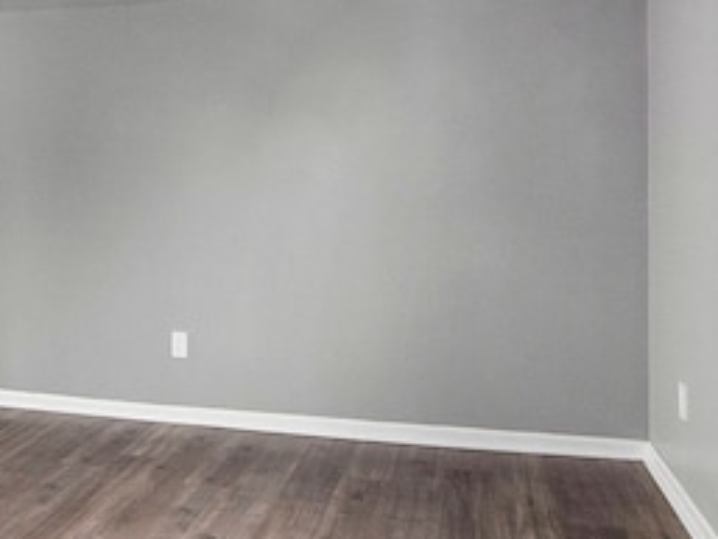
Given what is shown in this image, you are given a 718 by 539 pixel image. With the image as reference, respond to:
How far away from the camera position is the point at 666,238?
3626mm

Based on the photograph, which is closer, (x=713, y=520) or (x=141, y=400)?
(x=713, y=520)

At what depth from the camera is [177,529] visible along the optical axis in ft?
9.84

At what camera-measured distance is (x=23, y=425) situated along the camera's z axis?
13.3 ft

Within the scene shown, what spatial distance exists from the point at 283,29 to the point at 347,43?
32cm

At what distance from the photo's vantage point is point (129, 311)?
4278 mm

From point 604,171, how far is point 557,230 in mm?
325

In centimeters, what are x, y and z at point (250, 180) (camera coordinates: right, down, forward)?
(-56, -45, 416)

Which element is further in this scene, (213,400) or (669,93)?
(213,400)

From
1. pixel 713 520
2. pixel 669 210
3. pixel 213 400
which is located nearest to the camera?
pixel 713 520

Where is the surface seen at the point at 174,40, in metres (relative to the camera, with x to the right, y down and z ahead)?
(-0.94, -1.17, 4.14)

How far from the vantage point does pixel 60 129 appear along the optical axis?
425cm

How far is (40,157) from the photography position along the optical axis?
4274 millimetres

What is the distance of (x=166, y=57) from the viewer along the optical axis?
13.6ft

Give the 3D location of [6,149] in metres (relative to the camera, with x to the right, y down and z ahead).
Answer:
(-1.92, -0.65, 4.29)

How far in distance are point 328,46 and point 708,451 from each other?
2303mm

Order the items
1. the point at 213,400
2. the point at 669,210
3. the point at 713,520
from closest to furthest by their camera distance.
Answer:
the point at 713,520 < the point at 669,210 < the point at 213,400

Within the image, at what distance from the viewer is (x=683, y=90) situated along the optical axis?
128 inches

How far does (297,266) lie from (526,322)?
1.07 metres

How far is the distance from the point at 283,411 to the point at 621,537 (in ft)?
5.36

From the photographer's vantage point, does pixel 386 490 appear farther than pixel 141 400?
No

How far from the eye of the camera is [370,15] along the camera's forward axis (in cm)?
403

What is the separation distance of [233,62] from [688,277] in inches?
87.0
